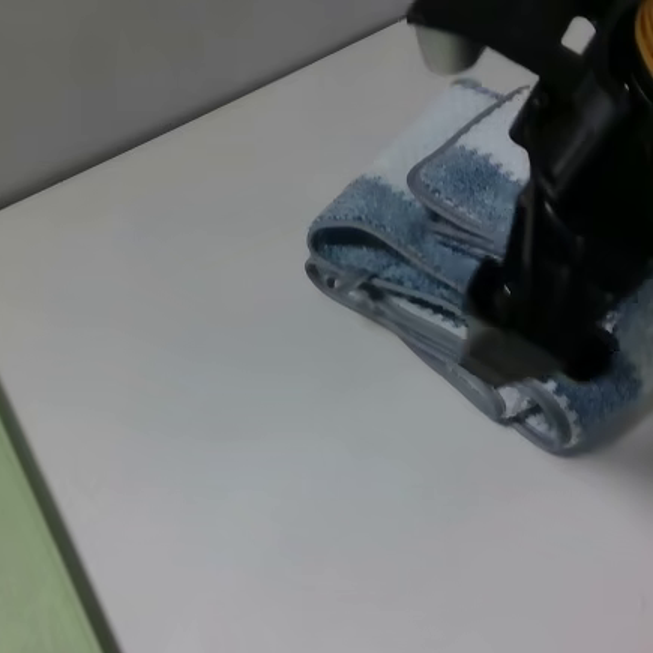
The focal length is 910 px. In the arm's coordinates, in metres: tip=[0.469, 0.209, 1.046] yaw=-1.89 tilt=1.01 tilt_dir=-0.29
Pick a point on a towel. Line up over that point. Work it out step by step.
Towel: at (397, 246)
Spot straight below the gripper: below the picture
Offset right in the picture ≈ 0.032 m
Offset up in the picture ≈ 0.272 m
Picture right, in the arm's axes = (cos(yaw), sin(yaw)) = (cos(-1.89), sin(-1.89)) = (-0.314, -0.949)
Picture up, in the arm's axes = (-sin(yaw), cos(yaw)) = (0.949, -0.314)
Move = offset right · picture right + offset up · picture up = 0.032 · (-0.314, -0.949) + 0.272 · (0.949, -0.314) = (0.248, -0.116) m
New position = tip + move = (0.469, 0.209) + (0.248, -0.116) = (0.717, 0.093) m
Length of the move = √(0.248² + (-0.116)²) = 0.274 m
Already lined up (within 0.02 m)? 0.274 ≥ 0.02, so no
